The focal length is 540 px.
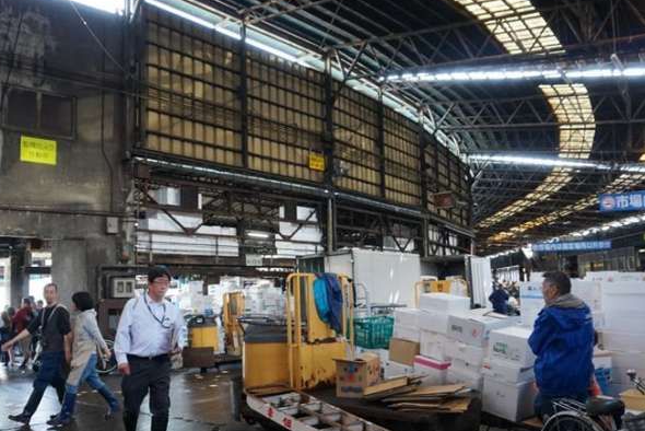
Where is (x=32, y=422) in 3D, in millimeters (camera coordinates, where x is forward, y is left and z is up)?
(7248, 4098, -2924)

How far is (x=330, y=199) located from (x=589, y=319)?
14.7 metres

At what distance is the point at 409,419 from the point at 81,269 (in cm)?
991

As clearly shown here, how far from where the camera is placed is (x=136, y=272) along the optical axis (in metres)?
13.3

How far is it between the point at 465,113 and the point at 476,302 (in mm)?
11073

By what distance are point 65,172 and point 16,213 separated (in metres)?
1.51

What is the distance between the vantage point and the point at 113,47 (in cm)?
1363

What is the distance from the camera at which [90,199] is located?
42.2ft

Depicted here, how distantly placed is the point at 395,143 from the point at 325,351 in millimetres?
17470

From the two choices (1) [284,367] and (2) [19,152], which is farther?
(2) [19,152]

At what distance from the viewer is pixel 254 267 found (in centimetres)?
1655

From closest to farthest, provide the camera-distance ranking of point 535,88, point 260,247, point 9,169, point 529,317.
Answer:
point 529,317 < point 9,169 < point 260,247 < point 535,88

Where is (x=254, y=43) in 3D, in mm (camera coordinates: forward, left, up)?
(17289, 2198, 5479)

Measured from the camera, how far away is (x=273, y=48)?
59.0ft

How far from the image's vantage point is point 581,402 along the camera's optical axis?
14.1ft

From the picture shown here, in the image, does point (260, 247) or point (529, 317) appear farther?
point (260, 247)

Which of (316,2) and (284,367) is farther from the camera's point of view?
(316,2)

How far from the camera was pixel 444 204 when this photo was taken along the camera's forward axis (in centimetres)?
2299

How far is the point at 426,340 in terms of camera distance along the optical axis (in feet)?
21.0

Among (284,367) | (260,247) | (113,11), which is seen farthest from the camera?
(260,247)

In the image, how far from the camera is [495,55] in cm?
1667

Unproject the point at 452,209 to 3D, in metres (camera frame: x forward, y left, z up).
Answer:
(28.45, -6.75, 0.29)

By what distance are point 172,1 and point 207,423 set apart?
1222cm
